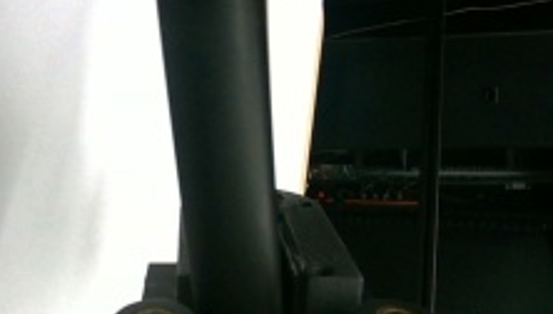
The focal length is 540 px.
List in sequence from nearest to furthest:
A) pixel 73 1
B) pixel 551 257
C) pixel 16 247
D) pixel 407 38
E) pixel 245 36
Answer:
pixel 245 36, pixel 16 247, pixel 73 1, pixel 407 38, pixel 551 257

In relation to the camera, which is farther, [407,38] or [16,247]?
[407,38]

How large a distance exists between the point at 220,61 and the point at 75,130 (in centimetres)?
13.0

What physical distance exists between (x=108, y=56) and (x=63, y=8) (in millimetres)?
28

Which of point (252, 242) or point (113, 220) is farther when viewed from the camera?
point (113, 220)

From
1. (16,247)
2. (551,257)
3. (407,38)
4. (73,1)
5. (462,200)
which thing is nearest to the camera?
(16,247)

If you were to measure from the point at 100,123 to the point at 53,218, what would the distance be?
1.70 inches

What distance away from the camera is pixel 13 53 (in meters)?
0.153

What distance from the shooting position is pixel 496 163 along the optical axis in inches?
71.95

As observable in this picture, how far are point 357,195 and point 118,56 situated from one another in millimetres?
1985

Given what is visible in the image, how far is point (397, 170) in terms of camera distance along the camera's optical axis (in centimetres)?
207.1

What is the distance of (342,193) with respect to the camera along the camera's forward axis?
215.2 centimetres

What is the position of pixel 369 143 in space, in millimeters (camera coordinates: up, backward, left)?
(36, -1664, -269)

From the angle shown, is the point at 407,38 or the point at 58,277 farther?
the point at 407,38

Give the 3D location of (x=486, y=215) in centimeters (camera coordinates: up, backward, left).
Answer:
(-20.7, -195.7, -71.1)

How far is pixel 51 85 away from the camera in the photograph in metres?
0.168

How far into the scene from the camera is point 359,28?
153.3 centimetres

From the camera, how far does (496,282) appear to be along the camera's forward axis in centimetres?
175.5

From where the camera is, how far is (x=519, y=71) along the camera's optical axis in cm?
159.8

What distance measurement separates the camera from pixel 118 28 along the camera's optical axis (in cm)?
20.8

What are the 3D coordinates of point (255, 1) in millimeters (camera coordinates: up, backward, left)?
(19, -69, 3)

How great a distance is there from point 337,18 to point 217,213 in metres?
1.524

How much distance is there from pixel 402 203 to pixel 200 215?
2.083 m
